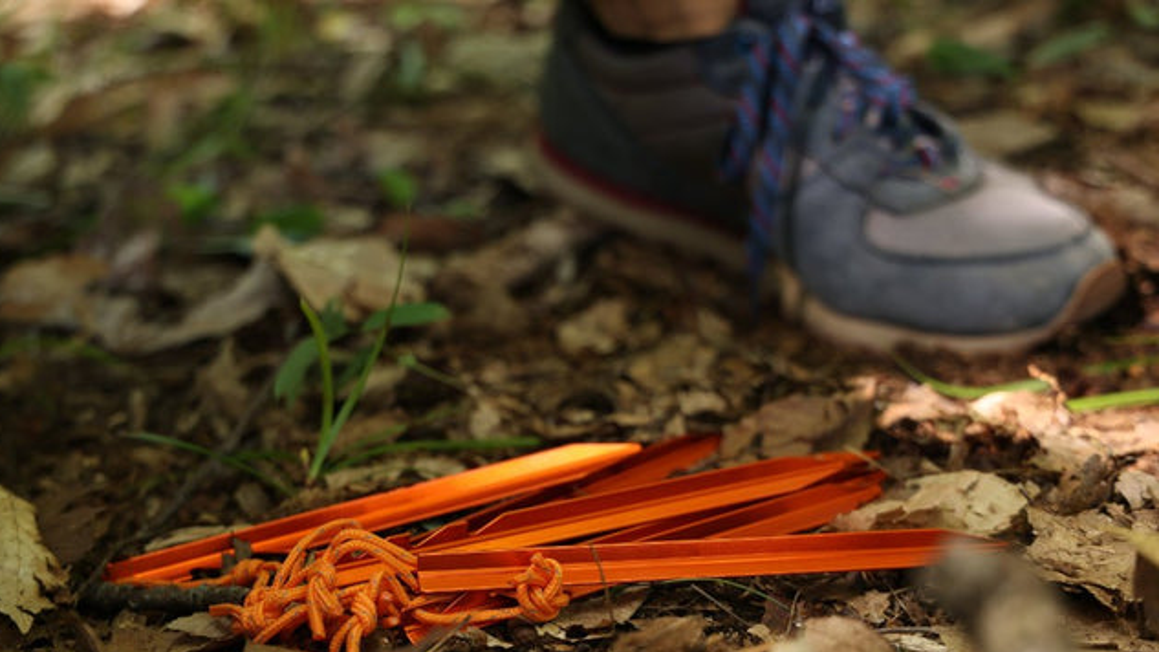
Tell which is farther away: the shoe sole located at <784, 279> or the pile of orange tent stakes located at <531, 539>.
The shoe sole

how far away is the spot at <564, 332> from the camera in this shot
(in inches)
Roughly 26.5 in

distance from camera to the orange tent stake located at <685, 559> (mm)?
Roughly 498 mm

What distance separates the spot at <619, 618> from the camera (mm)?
Roughly 497 mm

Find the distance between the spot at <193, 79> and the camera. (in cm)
Roughly 96.0 cm

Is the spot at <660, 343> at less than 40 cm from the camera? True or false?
False

